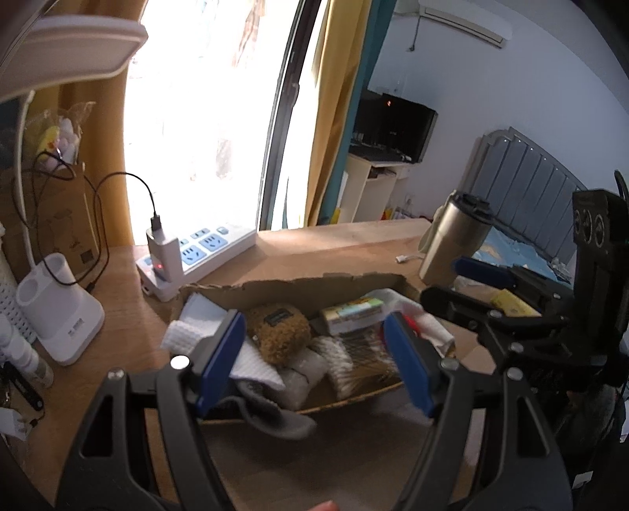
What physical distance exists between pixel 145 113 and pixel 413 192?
2.038m

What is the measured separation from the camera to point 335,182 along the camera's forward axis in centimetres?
112.8

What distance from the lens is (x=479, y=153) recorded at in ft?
4.964

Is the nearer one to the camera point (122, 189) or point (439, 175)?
point (122, 189)

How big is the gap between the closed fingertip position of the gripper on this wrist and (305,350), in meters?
0.098

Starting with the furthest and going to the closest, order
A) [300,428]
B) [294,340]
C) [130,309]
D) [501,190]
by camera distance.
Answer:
[501,190] > [130,309] > [294,340] > [300,428]

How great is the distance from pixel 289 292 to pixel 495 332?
0.191 meters

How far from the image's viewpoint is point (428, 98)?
1.487 metres

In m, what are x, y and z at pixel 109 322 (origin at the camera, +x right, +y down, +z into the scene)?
(-0.242, 0.082, 0.203)

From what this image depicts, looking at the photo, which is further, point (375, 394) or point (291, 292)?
point (291, 292)

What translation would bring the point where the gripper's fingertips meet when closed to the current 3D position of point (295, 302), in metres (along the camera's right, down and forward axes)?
(-0.018, 0.016, 0.121)

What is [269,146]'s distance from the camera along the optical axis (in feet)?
3.599

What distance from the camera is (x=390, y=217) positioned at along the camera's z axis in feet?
6.476

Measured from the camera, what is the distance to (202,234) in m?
0.335

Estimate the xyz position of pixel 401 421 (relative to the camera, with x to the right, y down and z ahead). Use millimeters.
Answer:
(93, 174, 193)

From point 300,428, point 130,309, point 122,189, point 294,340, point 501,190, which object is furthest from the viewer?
point 501,190

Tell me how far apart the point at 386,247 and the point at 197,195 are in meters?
1.025

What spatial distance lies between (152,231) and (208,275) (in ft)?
0.349

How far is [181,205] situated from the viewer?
3.576ft

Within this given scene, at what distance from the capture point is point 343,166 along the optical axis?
43.58 inches

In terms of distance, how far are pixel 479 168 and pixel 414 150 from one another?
2.101 ft

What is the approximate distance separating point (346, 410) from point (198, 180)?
1.172m

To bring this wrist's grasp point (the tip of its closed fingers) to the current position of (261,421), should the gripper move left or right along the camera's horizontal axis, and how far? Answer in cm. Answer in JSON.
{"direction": "left", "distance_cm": 3.1}

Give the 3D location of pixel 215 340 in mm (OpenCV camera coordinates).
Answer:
(-39, 34, 87)

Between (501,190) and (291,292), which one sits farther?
(501,190)

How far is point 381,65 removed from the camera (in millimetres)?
1486

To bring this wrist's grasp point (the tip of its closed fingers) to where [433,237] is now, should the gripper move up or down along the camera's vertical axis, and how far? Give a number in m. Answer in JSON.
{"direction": "up", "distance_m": 0.064}
